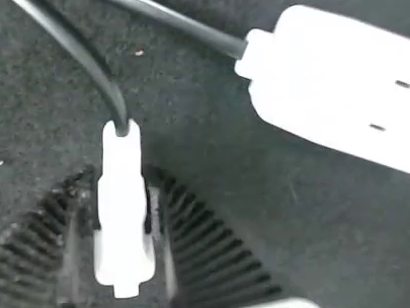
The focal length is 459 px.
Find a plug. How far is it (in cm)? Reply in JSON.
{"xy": [122, 206], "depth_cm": 11.5}
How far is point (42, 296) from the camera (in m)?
0.085
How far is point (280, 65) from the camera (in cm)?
11.3
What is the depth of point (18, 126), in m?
0.133
